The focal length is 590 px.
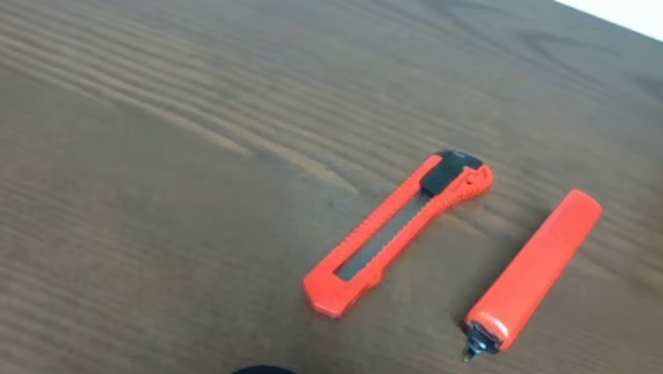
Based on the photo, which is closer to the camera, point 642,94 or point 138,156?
point 138,156

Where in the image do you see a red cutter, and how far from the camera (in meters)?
(394, 228), 0.292 meters

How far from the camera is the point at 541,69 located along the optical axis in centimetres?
45.9

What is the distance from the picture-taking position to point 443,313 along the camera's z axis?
274mm

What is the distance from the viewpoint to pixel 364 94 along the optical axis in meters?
0.385

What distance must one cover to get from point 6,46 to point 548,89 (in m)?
0.358

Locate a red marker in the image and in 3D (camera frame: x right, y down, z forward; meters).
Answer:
(530, 270), at (0.091, 0.038, 0.259)

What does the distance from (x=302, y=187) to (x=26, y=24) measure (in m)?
0.193

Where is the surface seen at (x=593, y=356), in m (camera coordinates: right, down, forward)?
(0.129, 0.083, 0.272)

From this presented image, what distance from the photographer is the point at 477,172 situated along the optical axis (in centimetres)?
32.9

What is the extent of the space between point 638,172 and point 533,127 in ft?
0.261

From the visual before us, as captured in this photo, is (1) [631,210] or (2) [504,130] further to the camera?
(2) [504,130]

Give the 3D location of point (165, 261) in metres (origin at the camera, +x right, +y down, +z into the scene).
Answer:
(-0.072, 0.033, 0.267)

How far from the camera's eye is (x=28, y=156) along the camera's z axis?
0.295m

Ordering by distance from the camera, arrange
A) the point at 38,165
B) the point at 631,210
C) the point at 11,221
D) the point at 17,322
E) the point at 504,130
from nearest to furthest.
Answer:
the point at 17,322
the point at 11,221
the point at 38,165
the point at 631,210
the point at 504,130

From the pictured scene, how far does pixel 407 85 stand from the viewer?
15.89 inches

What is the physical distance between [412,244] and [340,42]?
0.182 metres

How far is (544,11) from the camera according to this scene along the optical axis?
0.538 metres

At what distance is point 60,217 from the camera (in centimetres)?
27.4
